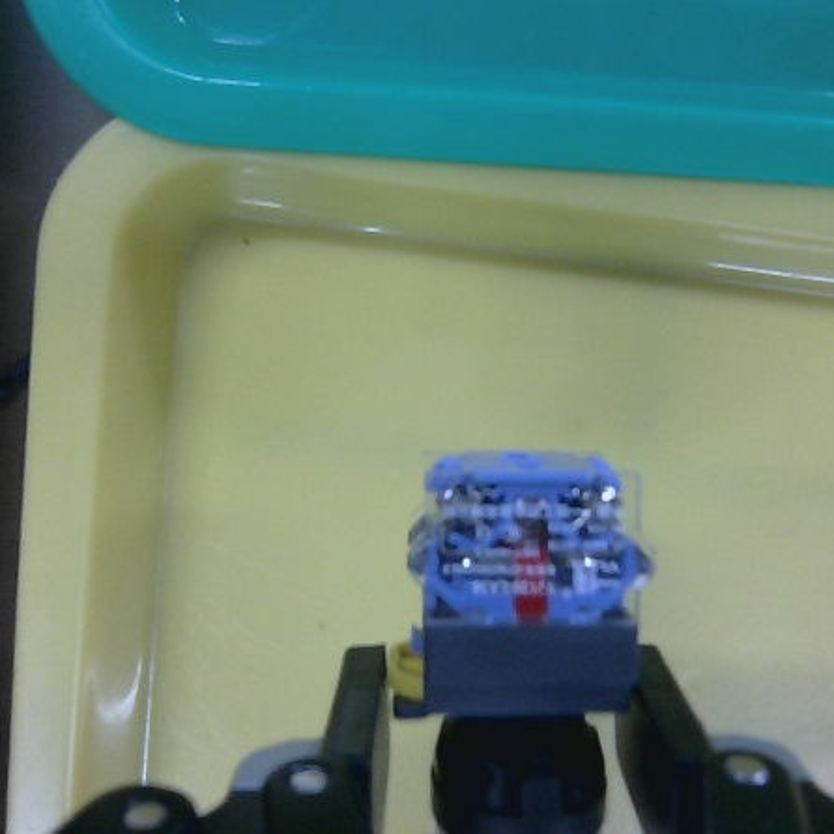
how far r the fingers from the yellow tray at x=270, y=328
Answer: Approx. 4.0in.
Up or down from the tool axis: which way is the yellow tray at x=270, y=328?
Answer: Up.
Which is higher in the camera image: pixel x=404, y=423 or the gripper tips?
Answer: Pixel x=404, y=423.
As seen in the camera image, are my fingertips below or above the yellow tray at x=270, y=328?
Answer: Below.
